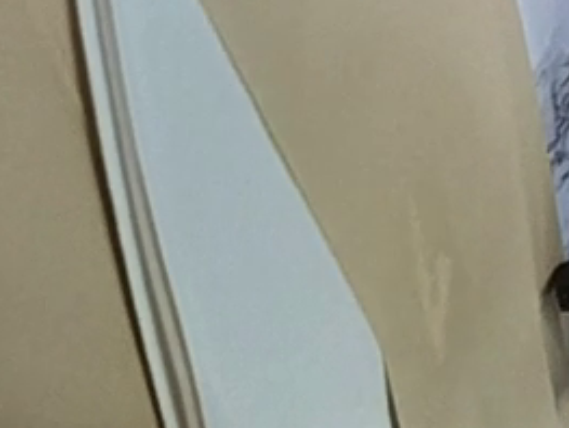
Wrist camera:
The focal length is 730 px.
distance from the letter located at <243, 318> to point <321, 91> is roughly 38 millimetres
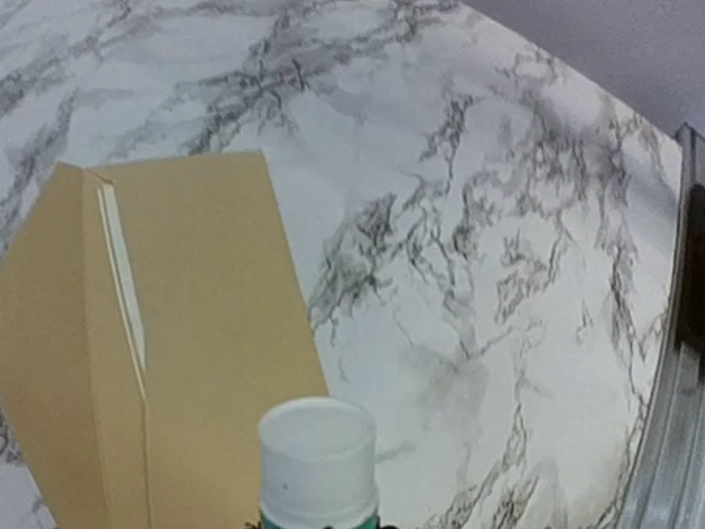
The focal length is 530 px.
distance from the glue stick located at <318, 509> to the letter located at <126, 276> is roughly 217 millimetres
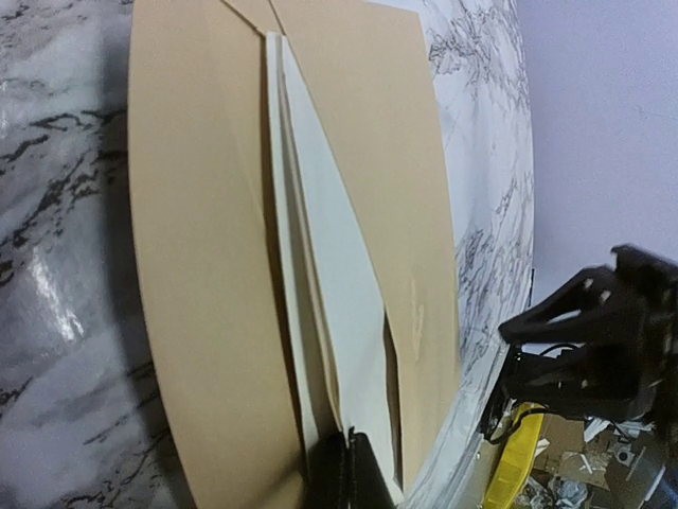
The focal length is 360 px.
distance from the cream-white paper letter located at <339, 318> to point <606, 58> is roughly 541 millimetres
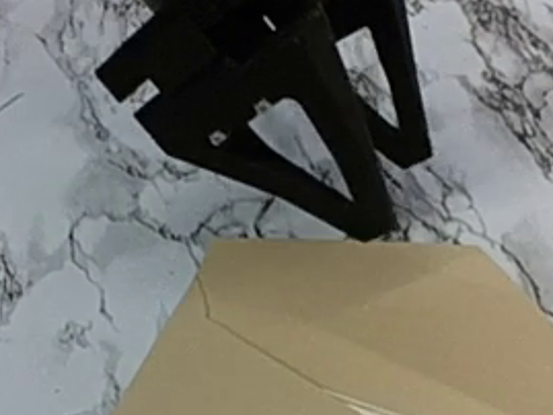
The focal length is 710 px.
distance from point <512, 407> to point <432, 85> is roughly 169 millimetres
